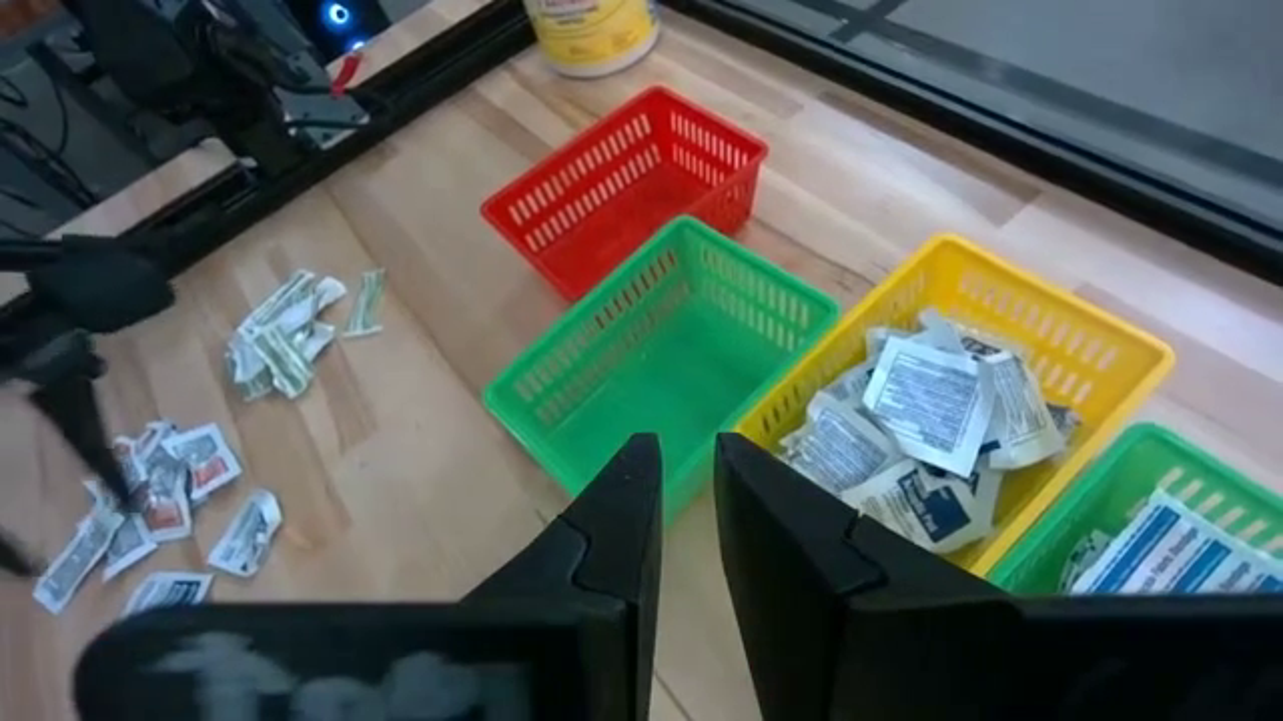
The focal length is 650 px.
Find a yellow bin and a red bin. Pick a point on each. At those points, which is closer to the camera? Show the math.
Yellow bin: at (1097, 361), depth ≈ 29.1 cm
Red bin: at (662, 163), depth ≈ 47.6 cm
Compare the depths: 29.1 < 47.6
Closer: yellow bin
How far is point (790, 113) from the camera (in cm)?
48.5
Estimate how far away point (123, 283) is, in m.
0.290
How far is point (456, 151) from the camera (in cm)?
55.5
